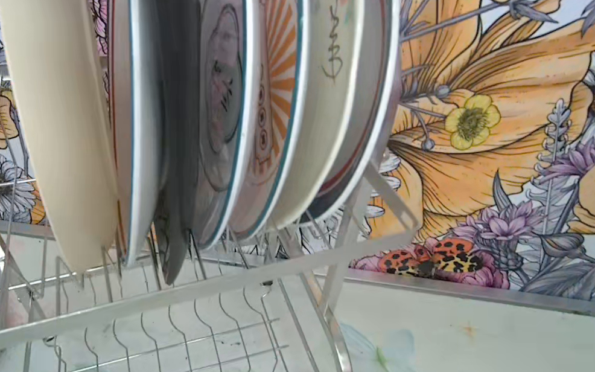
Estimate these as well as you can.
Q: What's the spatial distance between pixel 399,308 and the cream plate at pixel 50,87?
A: 54.0 centimetres
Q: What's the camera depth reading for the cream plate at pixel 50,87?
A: 17.5 centimetres
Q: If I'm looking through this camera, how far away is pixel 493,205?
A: 58.3 centimetres
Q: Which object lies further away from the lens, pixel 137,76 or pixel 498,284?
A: Pixel 498,284
